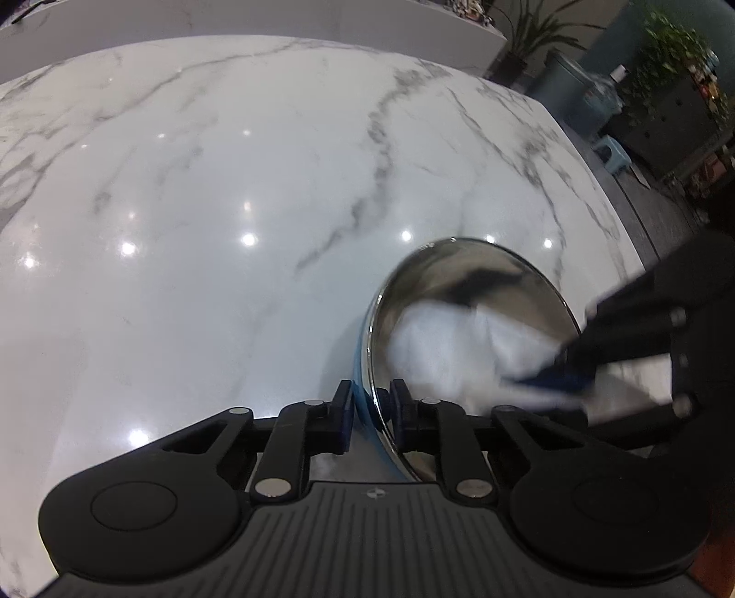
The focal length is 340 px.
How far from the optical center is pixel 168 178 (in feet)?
0.630

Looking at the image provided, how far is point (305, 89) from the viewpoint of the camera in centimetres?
27.6

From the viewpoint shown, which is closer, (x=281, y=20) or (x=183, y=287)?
(x=183, y=287)

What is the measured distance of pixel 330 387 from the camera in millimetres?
179

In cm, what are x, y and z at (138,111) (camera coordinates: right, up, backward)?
(-20.0, 16.6, -20.4)

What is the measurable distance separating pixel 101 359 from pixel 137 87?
10.17 inches

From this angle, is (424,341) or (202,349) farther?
(424,341)

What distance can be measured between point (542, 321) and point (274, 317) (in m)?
0.163

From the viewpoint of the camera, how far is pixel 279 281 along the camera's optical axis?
19.3 centimetres

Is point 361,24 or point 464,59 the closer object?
point 361,24

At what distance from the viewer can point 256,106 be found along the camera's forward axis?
9.69 inches

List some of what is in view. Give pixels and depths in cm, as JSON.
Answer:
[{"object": "marble counter", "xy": [206, 208], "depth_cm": 19.4}]

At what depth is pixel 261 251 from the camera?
196 millimetres

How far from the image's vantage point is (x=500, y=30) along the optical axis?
1196mm

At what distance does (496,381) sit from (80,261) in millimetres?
260

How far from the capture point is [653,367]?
1.008 feet

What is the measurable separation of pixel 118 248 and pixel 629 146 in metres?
2.790

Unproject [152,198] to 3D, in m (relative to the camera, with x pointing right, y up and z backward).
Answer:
(-0.145, 0.071, -0.182)
